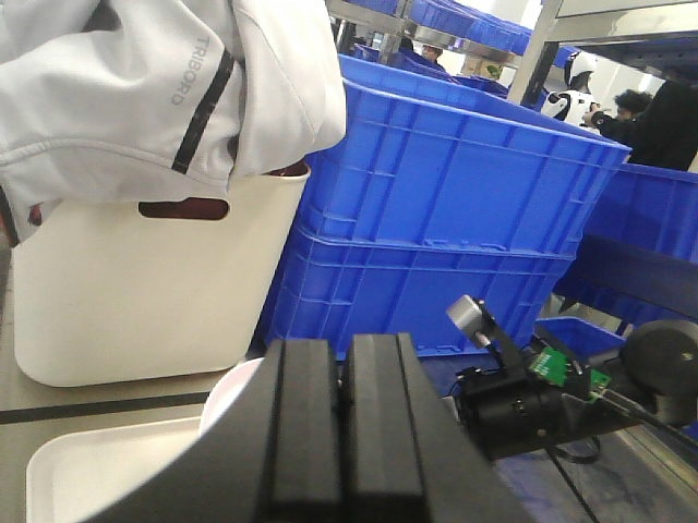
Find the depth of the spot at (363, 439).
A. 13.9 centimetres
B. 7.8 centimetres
B. 7.8 centimetres
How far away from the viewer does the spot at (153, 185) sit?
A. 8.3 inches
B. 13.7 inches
B. 13.7 inches
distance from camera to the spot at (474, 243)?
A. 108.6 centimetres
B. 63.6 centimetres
B. 63.6 centimetres
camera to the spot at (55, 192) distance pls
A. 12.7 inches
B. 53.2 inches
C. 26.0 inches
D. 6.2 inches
A. 12.7 inches
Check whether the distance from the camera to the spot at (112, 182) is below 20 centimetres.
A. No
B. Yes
A. No
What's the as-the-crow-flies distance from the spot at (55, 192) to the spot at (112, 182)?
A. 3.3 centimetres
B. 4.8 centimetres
A. 3.3 centimetres
